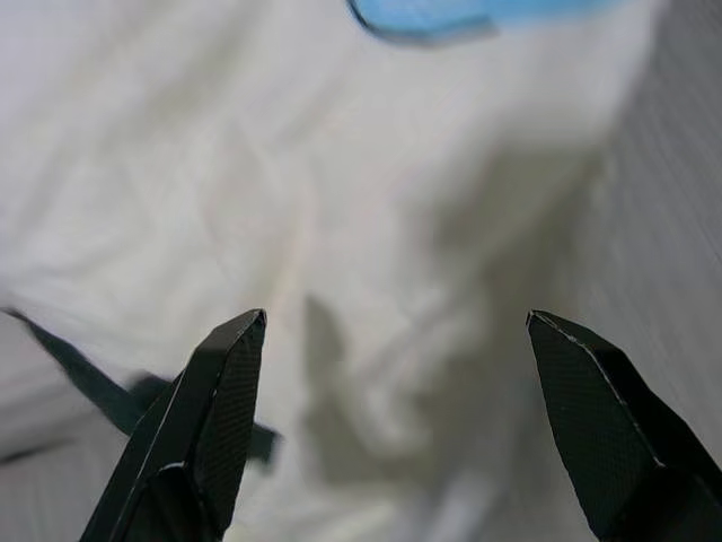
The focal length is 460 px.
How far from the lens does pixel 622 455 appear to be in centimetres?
7.4

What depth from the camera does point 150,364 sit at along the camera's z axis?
212 mm

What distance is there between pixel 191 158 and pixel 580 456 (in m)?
0.181

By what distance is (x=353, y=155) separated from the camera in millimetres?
192

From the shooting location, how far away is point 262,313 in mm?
113

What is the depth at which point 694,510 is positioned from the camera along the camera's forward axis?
0.065m

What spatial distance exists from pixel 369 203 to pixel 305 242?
3.2 centimetres

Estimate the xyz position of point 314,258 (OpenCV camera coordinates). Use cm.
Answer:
(-1.9, -0.3, 19.6)

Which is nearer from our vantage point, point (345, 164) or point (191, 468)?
point (191, 468)

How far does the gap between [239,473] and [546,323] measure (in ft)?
0.244

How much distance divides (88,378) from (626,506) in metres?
0.230

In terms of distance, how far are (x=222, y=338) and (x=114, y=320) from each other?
14.4 cm

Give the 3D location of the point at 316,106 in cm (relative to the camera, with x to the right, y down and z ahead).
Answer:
(-1.8, -6.8, 19.5)

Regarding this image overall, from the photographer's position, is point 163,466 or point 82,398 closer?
point 163,466

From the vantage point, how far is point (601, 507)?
0.080 metres

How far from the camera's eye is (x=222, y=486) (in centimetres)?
7.8

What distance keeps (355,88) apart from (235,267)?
9.3 centimetres

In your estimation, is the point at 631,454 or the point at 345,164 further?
the point at 345,164

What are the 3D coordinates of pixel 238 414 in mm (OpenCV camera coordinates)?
(-23, 29, 88)

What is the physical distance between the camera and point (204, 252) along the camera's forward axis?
0.195m

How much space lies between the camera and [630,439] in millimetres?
72
